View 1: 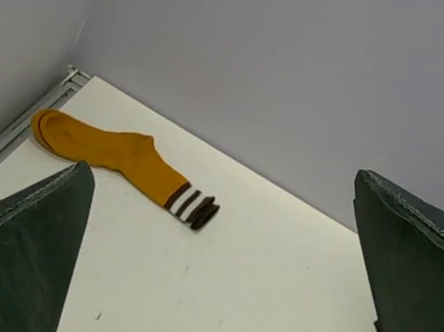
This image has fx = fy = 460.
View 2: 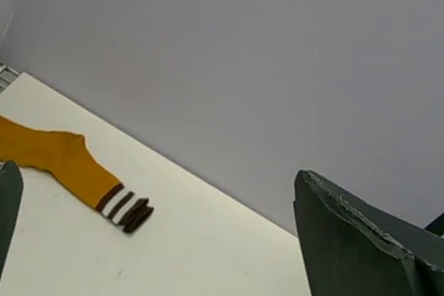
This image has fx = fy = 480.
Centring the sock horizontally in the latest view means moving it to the right.
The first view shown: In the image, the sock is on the left.
